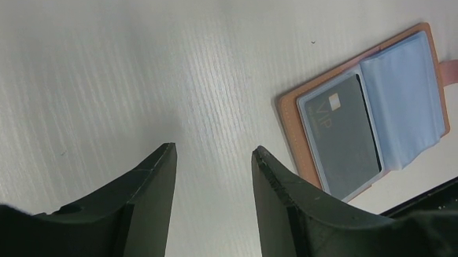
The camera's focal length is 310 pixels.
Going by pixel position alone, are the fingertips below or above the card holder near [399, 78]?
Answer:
below
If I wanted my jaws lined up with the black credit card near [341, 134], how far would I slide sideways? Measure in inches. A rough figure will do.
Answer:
4 to the right
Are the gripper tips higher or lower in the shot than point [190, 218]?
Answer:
higher
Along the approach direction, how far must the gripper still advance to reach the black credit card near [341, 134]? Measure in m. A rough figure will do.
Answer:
0.05
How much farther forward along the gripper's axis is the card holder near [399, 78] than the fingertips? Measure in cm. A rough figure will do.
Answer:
10
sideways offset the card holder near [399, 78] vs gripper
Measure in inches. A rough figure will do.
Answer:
6 to the right
